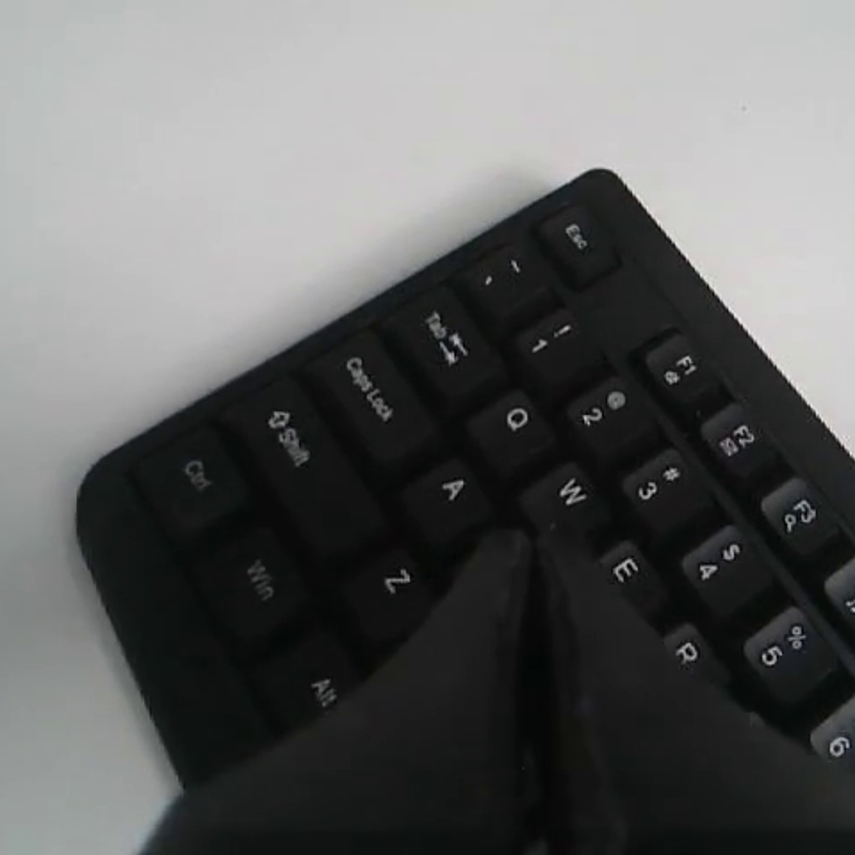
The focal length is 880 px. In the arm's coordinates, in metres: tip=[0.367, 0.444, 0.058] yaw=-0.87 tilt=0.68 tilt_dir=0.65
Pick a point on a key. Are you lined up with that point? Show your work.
Key: pixel (793, 659)
Spot straight below the gripper: (507, 651)
Offset right in the picture ≈ 0.053 m
Offset up in the picture ≈ 0.000 m
Picture right, in the arm's axes = (cos(yaw), sin(yaw)) = (cos(-0.87), sin(-0.87)) = (0.645, -0.764)
Picture up, in the arm's axes = (-sin(yaw), cos(yaw)) = (0.764, 0.645)
Move = offset right × picture right + offset up × picture up = 0.053 × (0.645, -0.764) + 0.000 × (0.764, 0.645) = (0.034, -0.040) m
Goal = tip + move = (0.367, 0.444) + (0.034, -0.040) = (0.401, 0.404) m
Length of the move = √(0.034² + (-0.040)²) = 0.052 m
Lined up (within 0.02 m)? 0.052 ≥ 0.02, so no
